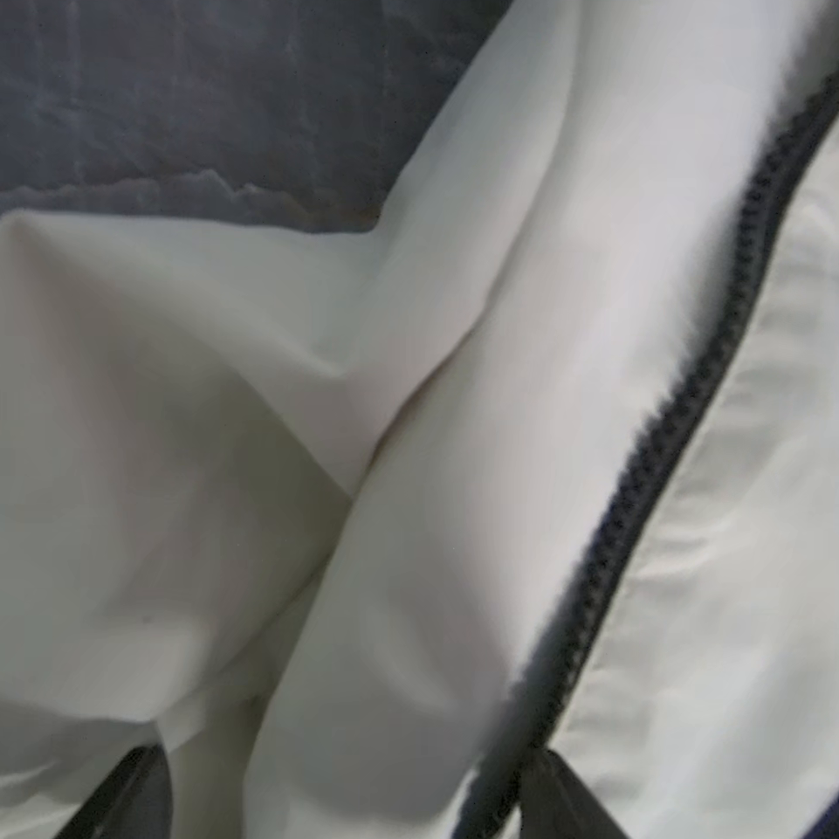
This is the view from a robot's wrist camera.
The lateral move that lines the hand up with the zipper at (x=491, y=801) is 26 millimetres right.
